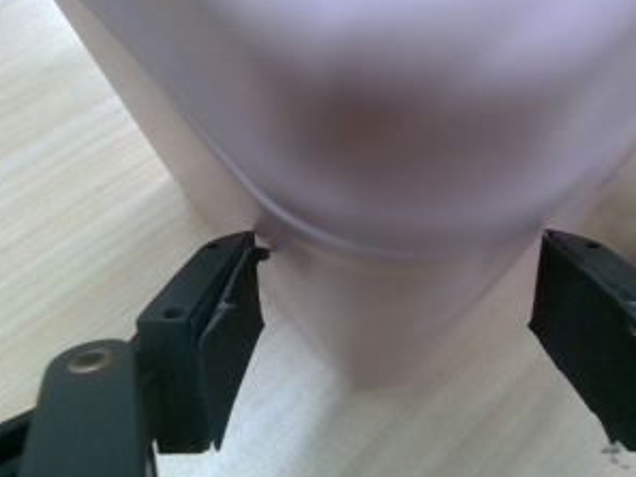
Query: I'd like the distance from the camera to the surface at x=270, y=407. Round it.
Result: About 17 cm
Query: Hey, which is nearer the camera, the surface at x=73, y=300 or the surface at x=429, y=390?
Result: The surface at x=429, y=390
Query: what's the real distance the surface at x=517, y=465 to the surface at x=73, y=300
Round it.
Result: About 18 cm
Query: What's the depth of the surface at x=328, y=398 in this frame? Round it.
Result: About 17 cm
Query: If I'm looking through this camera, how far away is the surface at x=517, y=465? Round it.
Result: About 15 cm
